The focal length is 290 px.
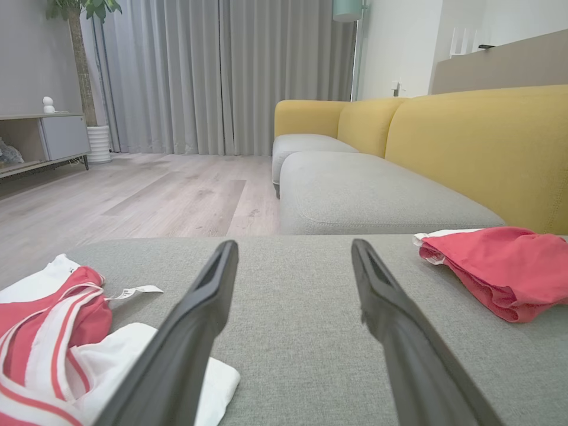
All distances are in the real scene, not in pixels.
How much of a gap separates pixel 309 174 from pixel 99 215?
1.234m

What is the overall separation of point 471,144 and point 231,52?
3119mm

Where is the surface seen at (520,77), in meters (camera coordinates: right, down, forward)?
(0.934, -0.538, 1.098)

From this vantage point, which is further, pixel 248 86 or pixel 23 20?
pixel 248 86

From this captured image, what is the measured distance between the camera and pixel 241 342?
25.2cm

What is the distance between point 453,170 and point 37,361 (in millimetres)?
1165

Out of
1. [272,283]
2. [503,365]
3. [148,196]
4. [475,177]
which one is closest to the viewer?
[503,365]

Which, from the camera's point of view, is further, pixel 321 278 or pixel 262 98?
pixel 262 98

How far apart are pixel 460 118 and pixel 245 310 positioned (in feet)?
3.504

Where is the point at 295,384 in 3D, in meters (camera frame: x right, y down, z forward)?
(0.009, 0.132, 0.215)

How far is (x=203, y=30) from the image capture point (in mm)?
3253

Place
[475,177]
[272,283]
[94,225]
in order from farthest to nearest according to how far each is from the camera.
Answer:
[94,225], [475,177], [272,283]

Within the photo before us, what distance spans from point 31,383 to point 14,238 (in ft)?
5.098

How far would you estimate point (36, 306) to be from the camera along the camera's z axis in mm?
279

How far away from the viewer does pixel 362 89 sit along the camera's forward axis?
3073 mm

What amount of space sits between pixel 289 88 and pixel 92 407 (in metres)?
3.675

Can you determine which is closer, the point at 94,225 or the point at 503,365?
the point at 503,365

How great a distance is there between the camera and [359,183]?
88.2 cm

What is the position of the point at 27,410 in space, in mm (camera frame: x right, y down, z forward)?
(-140, 107, 148)

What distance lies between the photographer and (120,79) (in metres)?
3.350

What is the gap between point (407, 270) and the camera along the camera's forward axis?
14.37 inches

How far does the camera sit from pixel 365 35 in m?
3.000

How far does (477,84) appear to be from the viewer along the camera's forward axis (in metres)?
1.357
